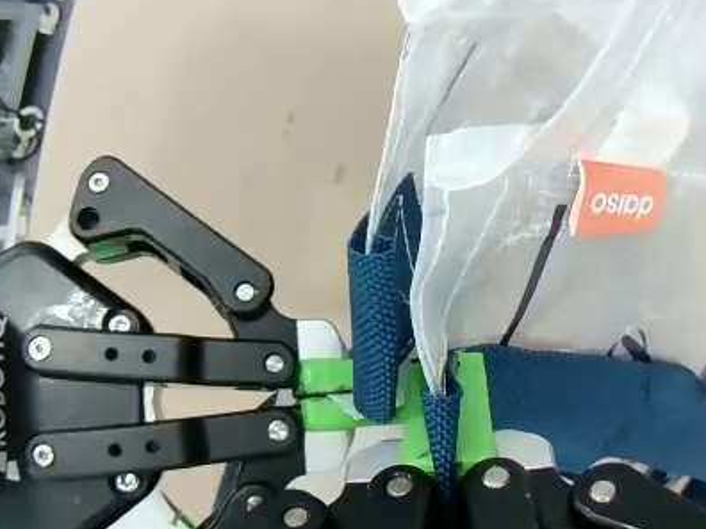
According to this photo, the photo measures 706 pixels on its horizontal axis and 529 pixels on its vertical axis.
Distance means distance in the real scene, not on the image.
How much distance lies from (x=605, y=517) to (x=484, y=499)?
20 mm

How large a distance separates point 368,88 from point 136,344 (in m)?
0.32

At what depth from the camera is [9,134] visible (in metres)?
2.28

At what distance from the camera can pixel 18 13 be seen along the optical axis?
201.3cm

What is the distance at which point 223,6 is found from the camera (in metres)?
0.48

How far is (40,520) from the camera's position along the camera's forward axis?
0.14m

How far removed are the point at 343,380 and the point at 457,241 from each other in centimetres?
5.4

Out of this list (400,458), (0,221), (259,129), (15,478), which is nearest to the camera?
(400,458)

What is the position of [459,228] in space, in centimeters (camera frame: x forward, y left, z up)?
(11.5, -1.9, 0.6)

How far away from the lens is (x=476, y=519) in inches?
3.72

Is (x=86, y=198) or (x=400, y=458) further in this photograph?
(x=86, y=198)

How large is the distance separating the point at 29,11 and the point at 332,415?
2.42m

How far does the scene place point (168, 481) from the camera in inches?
25.14

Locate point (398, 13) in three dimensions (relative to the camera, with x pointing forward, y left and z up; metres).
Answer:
(0.403, -0.029, 0.164)

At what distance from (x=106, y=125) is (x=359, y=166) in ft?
0.96

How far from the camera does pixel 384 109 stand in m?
0.42

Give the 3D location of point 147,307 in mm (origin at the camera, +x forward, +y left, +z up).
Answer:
(594, 195, -42)

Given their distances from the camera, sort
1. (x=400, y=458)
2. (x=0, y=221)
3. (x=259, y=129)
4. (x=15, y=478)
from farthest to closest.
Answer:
(x=0, y=221) → (x=259, y=129) → (x=15, y=478) → (x=400, y=458)

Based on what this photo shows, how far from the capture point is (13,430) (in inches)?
5.51

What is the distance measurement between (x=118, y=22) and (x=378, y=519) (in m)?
0.58

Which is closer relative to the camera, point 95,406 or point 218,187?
point 95,406

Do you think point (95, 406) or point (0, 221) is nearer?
point (95, 406)

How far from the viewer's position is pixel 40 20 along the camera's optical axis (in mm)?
2081
